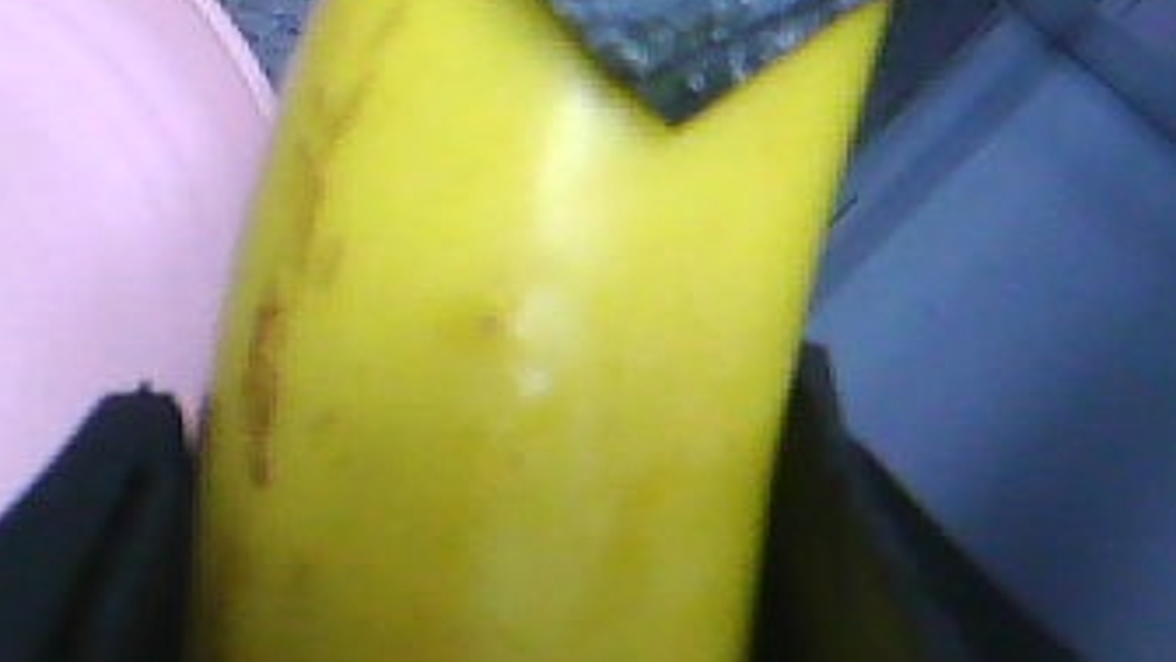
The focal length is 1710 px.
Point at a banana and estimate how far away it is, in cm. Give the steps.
Pixel: (509, 348)
Edges: (209, 423), (762, 516)
Size in pixels = √((762 - 209)² + (516 - 423)²) = 561 px
True size ≈ 3.7 cm
Depth = focal length · true size / size in pixels = 1710 · 3.7 / 561 = 11.3 cm
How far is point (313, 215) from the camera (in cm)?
11.0
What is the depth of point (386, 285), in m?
0.106
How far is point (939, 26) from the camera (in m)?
0.358
